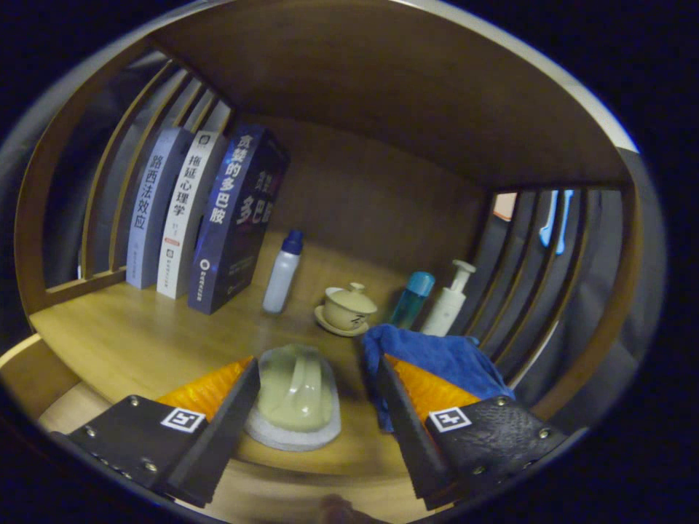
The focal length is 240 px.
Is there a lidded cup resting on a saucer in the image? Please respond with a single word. Yes
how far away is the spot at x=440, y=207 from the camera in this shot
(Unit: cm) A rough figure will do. ~42 cm
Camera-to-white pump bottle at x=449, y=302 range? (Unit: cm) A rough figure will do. ~36 cm
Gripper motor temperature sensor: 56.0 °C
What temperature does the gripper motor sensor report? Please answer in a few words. 56.0 °C
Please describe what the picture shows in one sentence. A wide-angle view shows a two-jawed gripper in front of a wooden shelf that holds books, several bottles, a lidded cup on a saucer, a pale green object with a handle, and a blue cloth.
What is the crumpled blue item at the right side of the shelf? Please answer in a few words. A blue cloth
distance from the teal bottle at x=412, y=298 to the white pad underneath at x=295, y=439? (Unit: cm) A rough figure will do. ~28 cm
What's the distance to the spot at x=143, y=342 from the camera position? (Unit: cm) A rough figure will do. ~15 cm
